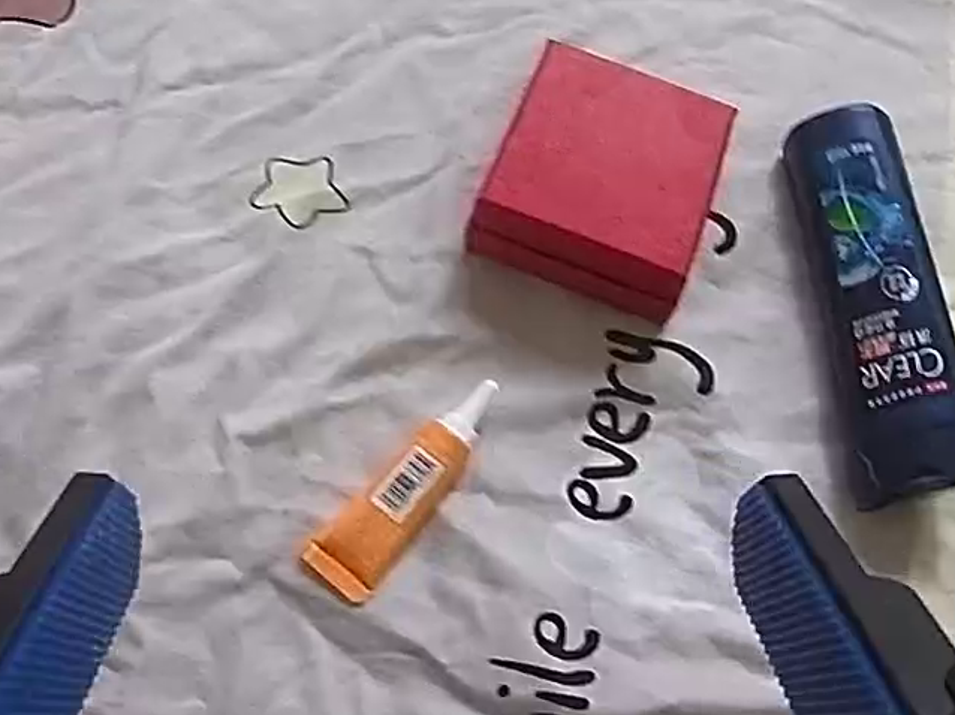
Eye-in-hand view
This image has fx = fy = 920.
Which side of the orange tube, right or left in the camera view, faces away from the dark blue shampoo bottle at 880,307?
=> left
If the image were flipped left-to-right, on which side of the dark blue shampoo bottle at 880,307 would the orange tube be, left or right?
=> right
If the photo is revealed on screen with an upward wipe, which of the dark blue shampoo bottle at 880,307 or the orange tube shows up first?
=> the orange tube
